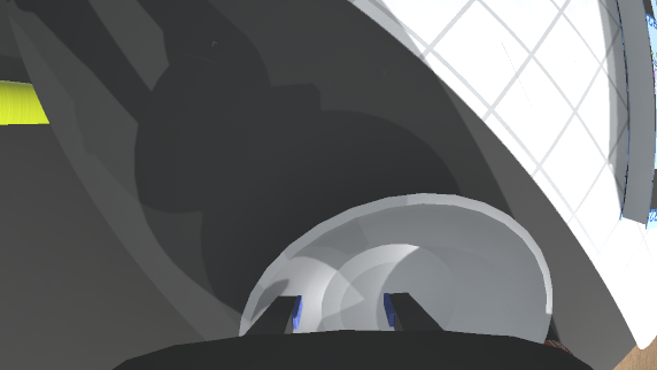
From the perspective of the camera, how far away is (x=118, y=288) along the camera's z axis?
30.2 cm

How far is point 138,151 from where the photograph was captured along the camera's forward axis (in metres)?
0.12

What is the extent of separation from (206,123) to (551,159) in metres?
0.16

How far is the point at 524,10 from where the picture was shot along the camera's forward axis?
11.4 cm

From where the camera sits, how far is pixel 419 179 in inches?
5.01

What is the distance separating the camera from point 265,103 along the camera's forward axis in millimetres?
122

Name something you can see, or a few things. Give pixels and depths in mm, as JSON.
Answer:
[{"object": "bowl", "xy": [418, 259], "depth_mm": 128}]

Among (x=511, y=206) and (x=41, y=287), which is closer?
(x=511, y=206)

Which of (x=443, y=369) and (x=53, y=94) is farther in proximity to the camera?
(x=53, y=94)

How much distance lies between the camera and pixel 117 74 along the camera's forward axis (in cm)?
11.9

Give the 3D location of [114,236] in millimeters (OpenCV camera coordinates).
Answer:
(-284, 66, 349)

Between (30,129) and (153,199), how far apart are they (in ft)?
1.21

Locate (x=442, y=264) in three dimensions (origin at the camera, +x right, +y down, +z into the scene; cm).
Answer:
(5.0, 3.5, 12.8)

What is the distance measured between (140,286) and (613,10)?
51.9cm

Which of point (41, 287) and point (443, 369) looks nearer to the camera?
point (443, 369)

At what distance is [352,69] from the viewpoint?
121 mm

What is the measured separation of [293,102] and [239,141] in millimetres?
27

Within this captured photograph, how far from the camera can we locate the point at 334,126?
0.407 ft
